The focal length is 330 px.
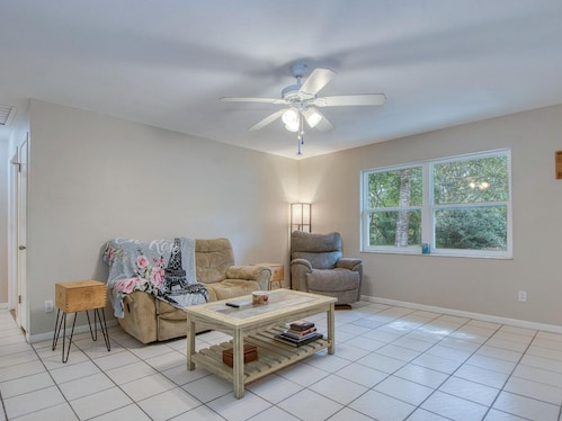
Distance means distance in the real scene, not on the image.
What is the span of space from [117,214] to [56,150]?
0.89m

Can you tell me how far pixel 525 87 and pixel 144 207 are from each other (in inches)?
160

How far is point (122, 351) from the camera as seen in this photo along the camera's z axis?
2.84 metres

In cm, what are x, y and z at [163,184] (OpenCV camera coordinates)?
(-149, -33, 410)

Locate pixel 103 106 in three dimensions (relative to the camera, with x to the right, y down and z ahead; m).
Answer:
(-1.86, -1.08, 3.33)

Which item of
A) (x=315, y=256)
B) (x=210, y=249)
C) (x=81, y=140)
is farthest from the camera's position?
(x=315, y=256)

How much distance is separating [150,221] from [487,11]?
3594 mm

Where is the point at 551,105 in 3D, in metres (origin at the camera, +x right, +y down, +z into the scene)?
(2.80, -1.09, 3.76)

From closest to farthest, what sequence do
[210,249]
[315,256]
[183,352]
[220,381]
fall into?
1. [220,381]
2. [183,352]
3. [210,249]
4. [315,256]

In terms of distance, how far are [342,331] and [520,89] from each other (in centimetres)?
288

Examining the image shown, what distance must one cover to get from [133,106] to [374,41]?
7.85ft

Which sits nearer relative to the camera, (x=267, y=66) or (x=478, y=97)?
(x=267, y=66)

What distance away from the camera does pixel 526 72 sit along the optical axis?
2.96m

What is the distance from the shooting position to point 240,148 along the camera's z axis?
510 cm

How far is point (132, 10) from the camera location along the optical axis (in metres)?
1.89

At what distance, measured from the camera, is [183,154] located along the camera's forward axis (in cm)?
432

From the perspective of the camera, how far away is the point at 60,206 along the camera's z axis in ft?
10.5

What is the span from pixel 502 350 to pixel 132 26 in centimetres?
392

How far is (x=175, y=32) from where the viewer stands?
2118mm

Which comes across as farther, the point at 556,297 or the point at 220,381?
the point at 556,297

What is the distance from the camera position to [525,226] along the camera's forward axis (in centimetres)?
391

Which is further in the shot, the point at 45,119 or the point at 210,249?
the point at 210,249

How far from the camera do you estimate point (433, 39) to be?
7.76 ft
